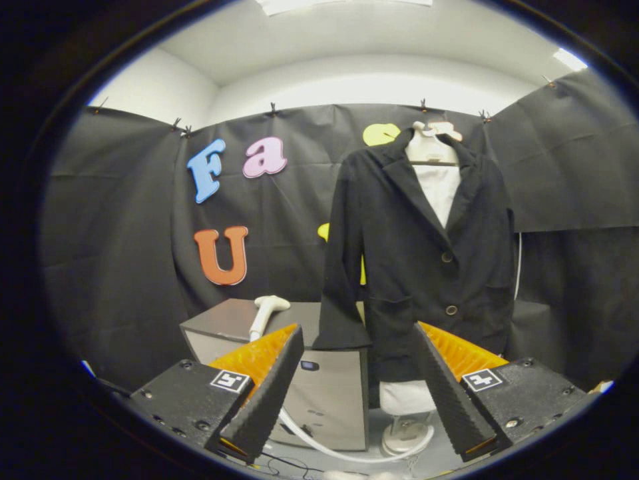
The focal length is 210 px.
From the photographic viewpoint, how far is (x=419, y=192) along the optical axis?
0.38 meters

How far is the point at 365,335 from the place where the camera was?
408 mm

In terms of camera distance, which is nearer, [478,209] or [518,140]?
[478,209]

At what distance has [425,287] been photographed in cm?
37.2

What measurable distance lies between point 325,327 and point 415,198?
35.4 cm

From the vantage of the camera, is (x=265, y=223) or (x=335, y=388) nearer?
(x=335, y=388)

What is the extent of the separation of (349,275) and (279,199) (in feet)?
1.78

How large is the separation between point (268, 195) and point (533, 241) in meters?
1.24

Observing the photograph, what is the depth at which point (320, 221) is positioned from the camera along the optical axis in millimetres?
858

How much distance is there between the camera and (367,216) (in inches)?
16.14

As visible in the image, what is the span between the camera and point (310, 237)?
2.841ft

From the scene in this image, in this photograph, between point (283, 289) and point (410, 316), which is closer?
point (410, 316)

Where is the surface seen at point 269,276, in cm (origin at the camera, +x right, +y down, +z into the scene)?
(-21.7, 17.5, 89.4)

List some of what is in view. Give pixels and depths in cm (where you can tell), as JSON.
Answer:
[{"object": "pale dress form", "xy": [432, 157], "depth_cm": 42.0}, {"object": "dark jacket", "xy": [421, 253], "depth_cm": 38.1}, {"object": "white hose", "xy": [358, 459]}]

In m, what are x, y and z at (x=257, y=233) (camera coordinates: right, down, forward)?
(-0.263, -0.034, 0.884)

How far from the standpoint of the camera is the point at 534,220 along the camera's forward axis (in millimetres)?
541

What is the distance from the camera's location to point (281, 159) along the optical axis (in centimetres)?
84.9

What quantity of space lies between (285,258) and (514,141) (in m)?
1.25
